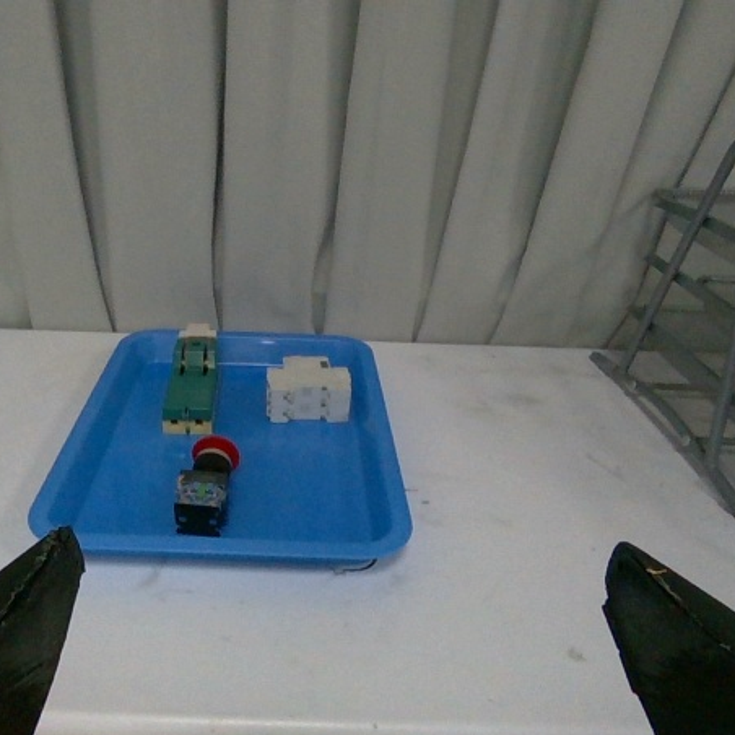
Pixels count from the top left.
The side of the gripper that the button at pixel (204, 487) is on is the left.
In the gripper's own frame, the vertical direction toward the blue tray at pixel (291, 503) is down.
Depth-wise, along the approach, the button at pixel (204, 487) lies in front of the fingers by 297 mm.
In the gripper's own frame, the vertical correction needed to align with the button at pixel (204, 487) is 220 mm down.
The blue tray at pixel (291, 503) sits 407 mm from the gripper's fingertips.
